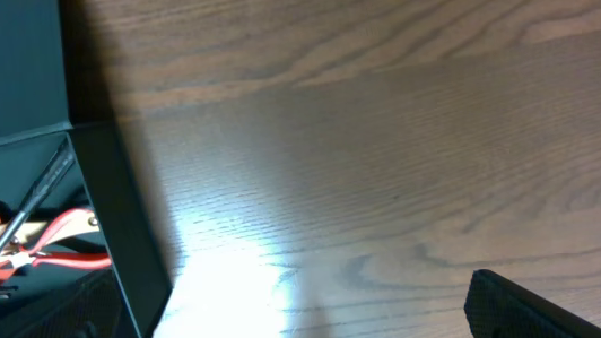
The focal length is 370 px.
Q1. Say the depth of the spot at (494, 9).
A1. ~34.4 centimeters.

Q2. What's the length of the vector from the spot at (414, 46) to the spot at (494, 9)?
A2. ~8.2 centimeters.

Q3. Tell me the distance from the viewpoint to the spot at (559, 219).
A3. ~39.4 centimeters.

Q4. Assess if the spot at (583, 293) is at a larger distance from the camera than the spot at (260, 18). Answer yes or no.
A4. Yes.

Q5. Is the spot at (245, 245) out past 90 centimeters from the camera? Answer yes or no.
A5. No.

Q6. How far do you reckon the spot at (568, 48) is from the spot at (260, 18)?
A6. ~29.7 centimeters.

